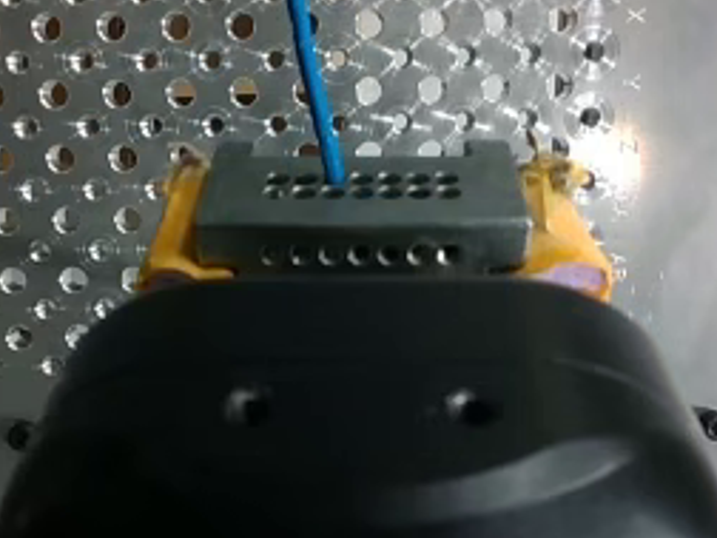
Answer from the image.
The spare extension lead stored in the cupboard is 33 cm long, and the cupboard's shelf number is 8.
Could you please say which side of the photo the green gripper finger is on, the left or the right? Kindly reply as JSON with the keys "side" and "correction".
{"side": null, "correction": "There is no green gripper finger; the fingers on both the left and the right are yellow-orange."}
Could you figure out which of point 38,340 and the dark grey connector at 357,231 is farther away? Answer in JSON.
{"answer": "point 38,340"}
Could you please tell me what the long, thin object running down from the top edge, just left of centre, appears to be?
It appears to be a blue wire or cable.
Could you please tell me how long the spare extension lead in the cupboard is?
33 cm
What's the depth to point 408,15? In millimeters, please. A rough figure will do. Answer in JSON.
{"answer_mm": 271}
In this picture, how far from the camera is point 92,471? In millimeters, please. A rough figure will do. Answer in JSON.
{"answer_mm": 74}
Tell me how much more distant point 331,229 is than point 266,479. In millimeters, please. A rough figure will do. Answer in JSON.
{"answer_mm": 50}
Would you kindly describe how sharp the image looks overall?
The image is rather soft and slightly blurry, with little fine detail.
